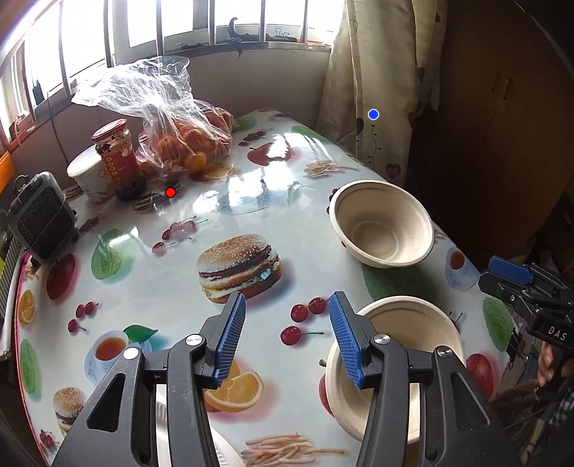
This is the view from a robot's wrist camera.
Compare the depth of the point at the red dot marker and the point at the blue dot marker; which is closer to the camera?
the point at the red dot marker
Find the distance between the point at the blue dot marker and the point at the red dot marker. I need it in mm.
approx. 474 millimetres
